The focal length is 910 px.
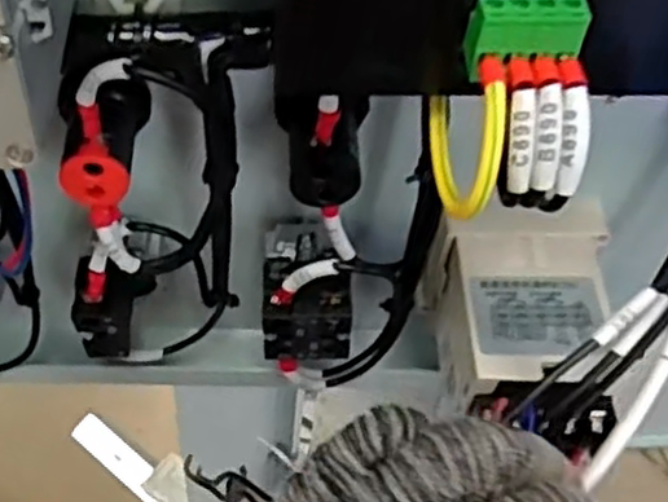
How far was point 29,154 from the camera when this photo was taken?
19.5 cm

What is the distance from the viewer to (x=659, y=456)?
80.77 inches

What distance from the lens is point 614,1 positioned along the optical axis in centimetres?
20.4

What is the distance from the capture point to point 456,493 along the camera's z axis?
0.733ft

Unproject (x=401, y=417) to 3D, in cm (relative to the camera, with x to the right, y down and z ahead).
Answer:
(1.8, 4.4, 24.4)

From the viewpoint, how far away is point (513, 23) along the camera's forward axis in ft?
0.633

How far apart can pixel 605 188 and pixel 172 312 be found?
17.6 cm

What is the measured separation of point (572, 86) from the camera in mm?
193

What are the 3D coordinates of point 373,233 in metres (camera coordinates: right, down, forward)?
(0.013, -0.006, 0.331)

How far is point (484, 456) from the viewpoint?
22.3 centimetres

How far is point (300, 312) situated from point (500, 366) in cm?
6.6

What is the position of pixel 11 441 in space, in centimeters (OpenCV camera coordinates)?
(-79.1, 46.8, 211.5)

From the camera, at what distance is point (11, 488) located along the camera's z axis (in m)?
2.089

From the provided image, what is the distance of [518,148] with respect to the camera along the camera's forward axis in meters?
0.193
